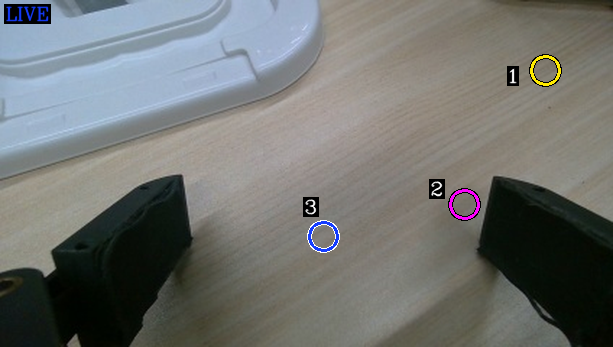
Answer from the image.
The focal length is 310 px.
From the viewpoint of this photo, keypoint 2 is 0.103 m away.
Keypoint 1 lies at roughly 0.129 m from the camera.
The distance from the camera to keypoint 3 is 0.098 m.
